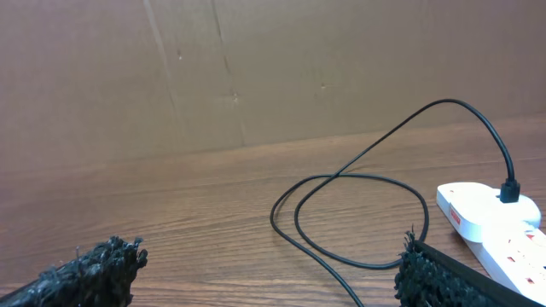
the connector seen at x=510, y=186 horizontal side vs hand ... Right.
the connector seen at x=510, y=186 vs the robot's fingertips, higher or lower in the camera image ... Higher.
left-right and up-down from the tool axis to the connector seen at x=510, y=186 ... 23cm to the right and 7cm down.
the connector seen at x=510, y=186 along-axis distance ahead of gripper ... 16cm.
